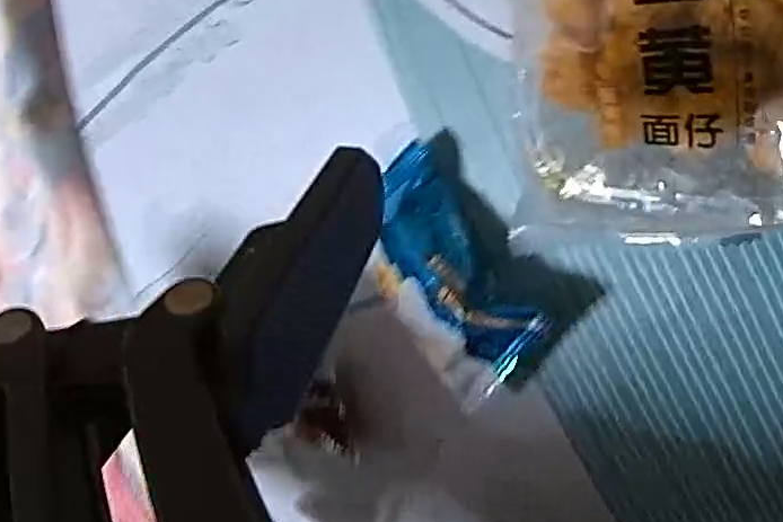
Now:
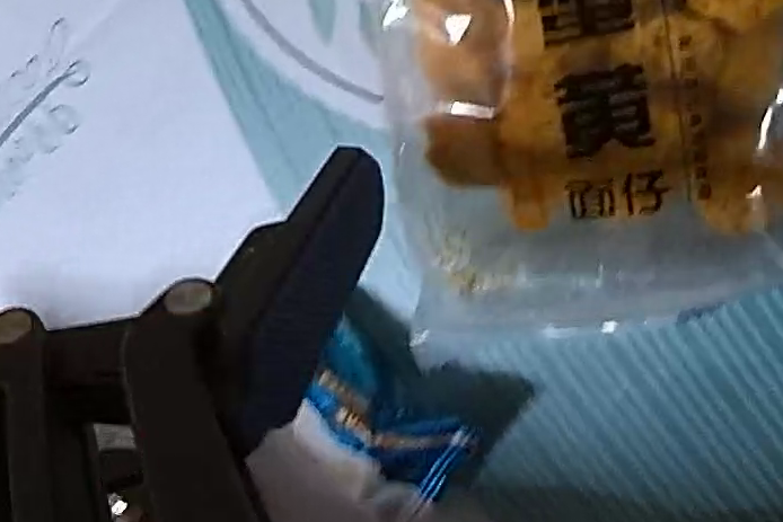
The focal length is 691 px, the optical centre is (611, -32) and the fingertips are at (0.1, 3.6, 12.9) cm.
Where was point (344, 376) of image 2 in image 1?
[450, 261]
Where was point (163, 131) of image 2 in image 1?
[316, 48]
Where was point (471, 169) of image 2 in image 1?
[571, 96]
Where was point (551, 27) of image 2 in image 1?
out of view
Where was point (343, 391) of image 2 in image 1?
[447, 273]
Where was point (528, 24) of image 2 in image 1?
out of view
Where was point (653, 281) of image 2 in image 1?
[705, 205]
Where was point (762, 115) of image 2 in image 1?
out of view
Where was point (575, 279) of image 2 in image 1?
[642, 194]
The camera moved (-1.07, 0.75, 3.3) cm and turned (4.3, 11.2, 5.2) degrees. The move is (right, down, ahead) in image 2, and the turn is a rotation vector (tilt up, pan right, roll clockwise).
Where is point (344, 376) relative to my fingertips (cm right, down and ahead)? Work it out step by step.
Same point in image 1: (450, 261)
Lens distortion: too large to triangulate
Depth by eye ≈ 13.9 cm
Right of the camera ≈ -6.6 cm
Down from the camera ≈ 10.0 cm
Offset = (right, down, depth) − fingertips = (-6.6, 10.0, 13.9) − (0.1, 3.6, 12.9) = (-6.7, 6.4, 1.0) cm
Between the fingers? no
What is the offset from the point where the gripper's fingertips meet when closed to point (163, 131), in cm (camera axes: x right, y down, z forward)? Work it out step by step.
Same point in image 1: (316, 48)
Lens distortion: too large to triangulate
Depth by eye ≈ 17.2 cm
Right of the camera ≈ -13.5 cm
Down from the camera ≈ 4.9 cm
Offset = (right, down, depth) − fingertips = (-13.5, 4.9, 17.2) − (0.1, 3.6, 12.9) = (-13.6, 1.3, 4.3) cm
Between the fingers? no
